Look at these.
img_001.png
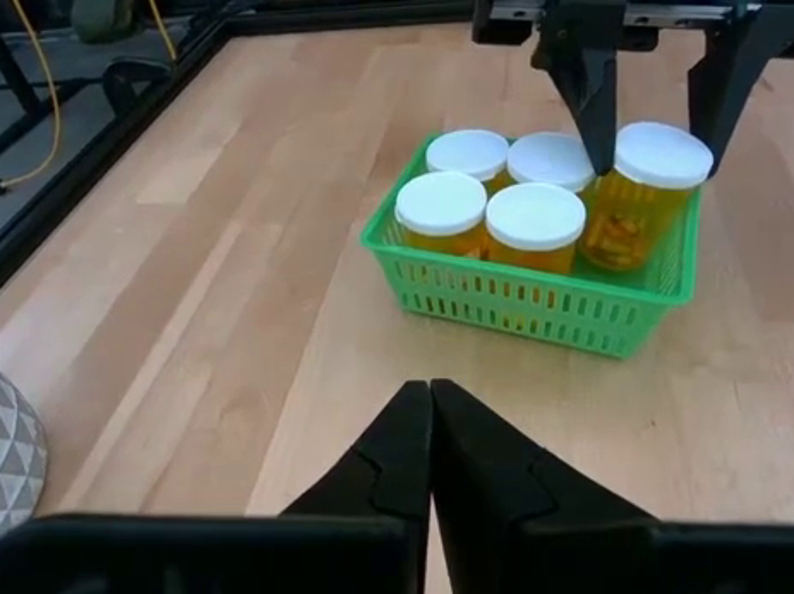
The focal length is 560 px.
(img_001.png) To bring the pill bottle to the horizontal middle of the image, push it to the left.
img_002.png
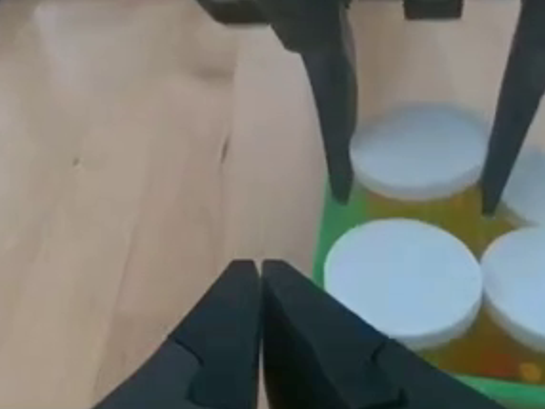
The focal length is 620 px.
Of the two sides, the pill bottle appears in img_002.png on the right.
